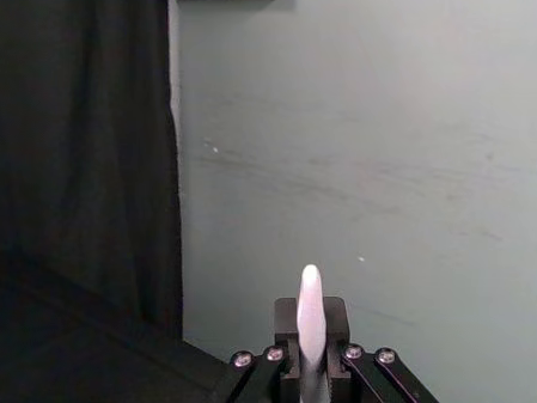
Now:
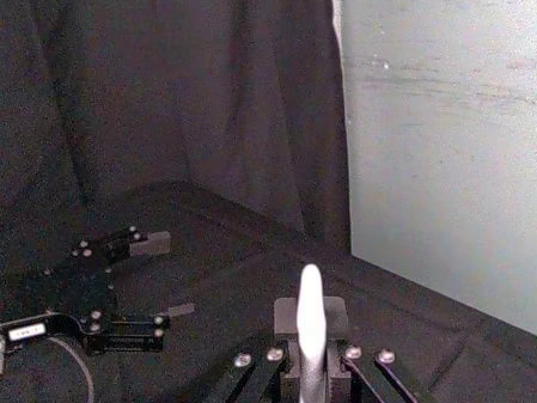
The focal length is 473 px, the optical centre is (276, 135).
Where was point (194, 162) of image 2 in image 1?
[25, 232]
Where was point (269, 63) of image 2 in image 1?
[109, 140]
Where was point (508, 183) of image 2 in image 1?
[309, 257]
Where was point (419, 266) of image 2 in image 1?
[241, 329]
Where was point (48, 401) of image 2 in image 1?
out of view
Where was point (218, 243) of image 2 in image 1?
[34, 322]
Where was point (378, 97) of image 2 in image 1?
[209, 175]
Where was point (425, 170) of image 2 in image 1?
[246, 243]
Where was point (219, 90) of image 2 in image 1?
[56, 163]
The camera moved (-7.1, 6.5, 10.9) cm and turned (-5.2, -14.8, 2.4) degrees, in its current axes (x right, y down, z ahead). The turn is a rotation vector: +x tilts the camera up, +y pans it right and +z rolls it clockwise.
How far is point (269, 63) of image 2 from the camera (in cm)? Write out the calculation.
Match in image 1: (109, 140)
Lens distortion: small
With the camera's turn undone = (109, 140) rotated by (5.2, 14.8, -2.4) degrees = (237, 102)
Parallax in y = 102 - 63 = 39 px
Pixels from centre = 102 - 135 = -33 px
Depth = (focal length * move down - pixels from centre * move ahead) / parallax = (473 * 6.5 - (-33) * 10.9) / 39 = (3074.5 - (-359.7)) / 39 = 3434.2 / 39 = 88.1 cm
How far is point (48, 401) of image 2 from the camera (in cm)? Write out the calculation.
Match in image 1: out of view, so can't triangulate
Depth by eye ≈ 40.4 cm
